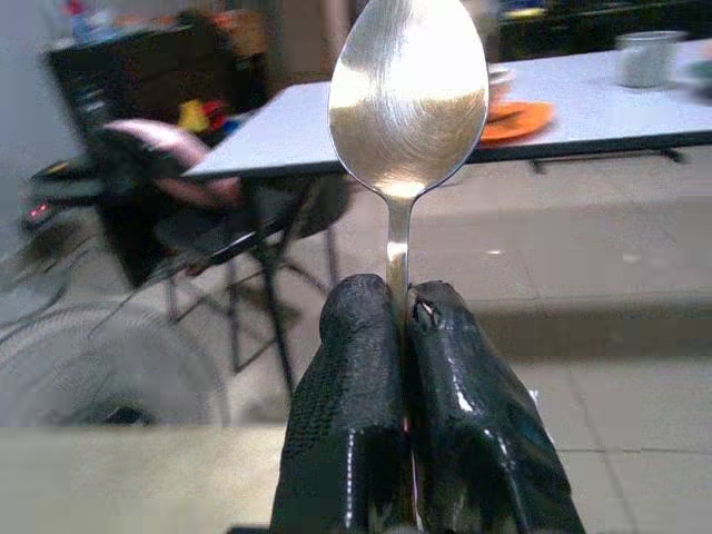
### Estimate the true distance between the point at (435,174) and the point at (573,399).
Around 103.9 centimetres.

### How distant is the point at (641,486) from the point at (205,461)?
Around 91.7 centimetres.

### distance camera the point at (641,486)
85.1 centimetres or so.

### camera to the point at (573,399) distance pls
I'd say 99.5 centimetres.

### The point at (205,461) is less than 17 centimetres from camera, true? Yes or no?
No

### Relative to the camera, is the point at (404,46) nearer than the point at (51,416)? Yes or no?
Yes

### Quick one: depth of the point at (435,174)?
Its depth is about 11.2 centimetres.

